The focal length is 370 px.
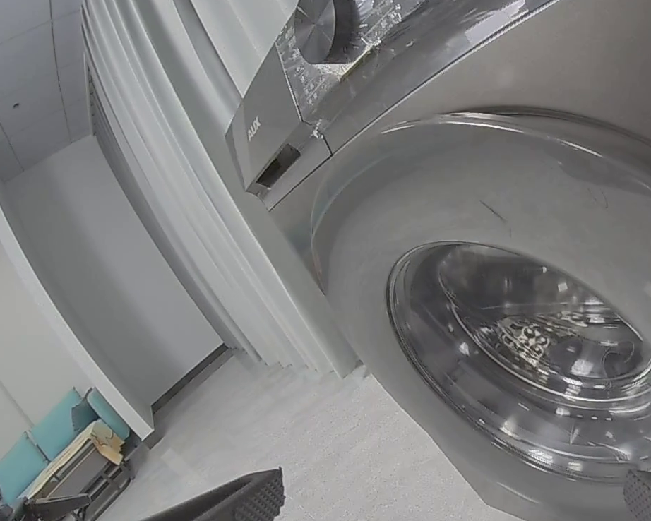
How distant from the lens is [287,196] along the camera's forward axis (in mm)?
461

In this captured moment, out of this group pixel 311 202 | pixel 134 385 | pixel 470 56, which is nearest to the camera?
pixel 470 56

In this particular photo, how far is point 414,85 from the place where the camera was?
23.2 cm

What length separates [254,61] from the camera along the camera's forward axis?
112.3 centimetres

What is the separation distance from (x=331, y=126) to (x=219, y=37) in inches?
44.96

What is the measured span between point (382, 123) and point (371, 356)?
29.3cm

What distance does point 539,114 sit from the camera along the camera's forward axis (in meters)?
0.18

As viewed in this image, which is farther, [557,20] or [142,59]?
[142,59]

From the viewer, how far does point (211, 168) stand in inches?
55.73

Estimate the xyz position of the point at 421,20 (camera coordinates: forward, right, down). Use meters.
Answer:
(0.198, 0.049, -0.147)

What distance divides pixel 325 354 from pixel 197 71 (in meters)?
1.18

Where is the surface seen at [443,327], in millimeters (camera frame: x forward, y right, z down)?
(408, 134, 79)

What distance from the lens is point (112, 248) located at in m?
3.25

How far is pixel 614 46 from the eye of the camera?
0.414 feet

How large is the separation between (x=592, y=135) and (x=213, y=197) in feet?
4.89

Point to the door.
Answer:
(558, 350)

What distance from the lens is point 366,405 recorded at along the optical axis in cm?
137.9

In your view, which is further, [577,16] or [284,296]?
[284,296]
